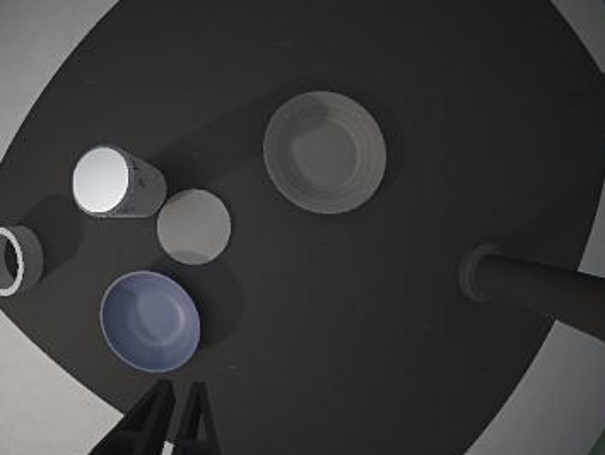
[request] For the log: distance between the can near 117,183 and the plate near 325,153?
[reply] Roughly 0.247 m
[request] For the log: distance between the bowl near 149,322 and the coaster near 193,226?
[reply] Roughly 0.138 m
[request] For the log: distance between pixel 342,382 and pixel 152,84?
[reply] Roughly 0.483 m
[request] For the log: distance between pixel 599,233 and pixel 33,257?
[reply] Roughly 2.740 m
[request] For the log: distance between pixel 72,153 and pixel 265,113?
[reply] Roughly 0.267 m
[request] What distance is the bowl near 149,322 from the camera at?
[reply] Roughly 0.349 m
